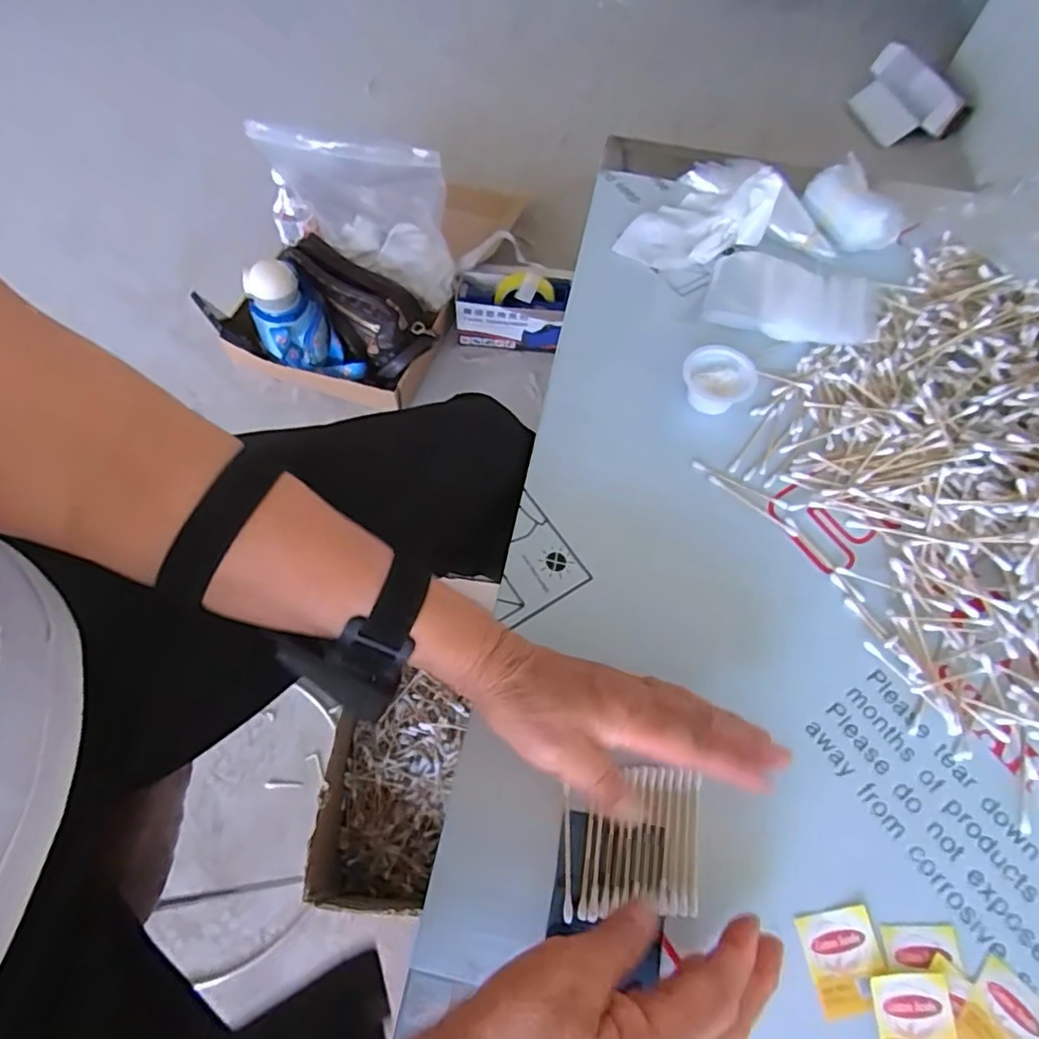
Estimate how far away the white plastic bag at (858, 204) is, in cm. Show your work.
Opposite edges: (820, 172), (885, 247)
True size ≈ 9.2 cm
Size in pixels = √((885 - 820)² + (247 - 172)²) = 99 px
Focal length ≈ 600 px
Depth = focal length · true size / size in pixels = 600 · 9.2 / 99 = 55.8 cm
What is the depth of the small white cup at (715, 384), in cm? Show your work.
Opposite edges: (682, 379), (758, 379)
True size ≈ 5.9 cm
Size in pixels = 758 - 682 = 76 px
Depth = focal length · true size / size in pixels = 600 · 5.9 / 76 = 46.6 cm
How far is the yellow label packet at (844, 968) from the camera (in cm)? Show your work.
Opposite edges: (827, 909), (859, 1014)
True size ≈ 5.7 cm
Size in pixels = √((859 - 827)² + (1014 - 909)²) = 110 px
Depth = focal length · true size / size in pixels = 600 · 5.7 / 110 = 31.1 cm
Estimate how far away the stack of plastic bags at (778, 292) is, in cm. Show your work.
Opposite edges: (709, 282), (874, 326)
True size ≈ 14.5 cm
Size in pixels = √((874 - 709)² + (326 - 282)²) = 171 px
Depth = focal length · true size / size in pixels = 600 · 14.5 / 171 = 50.9 cm
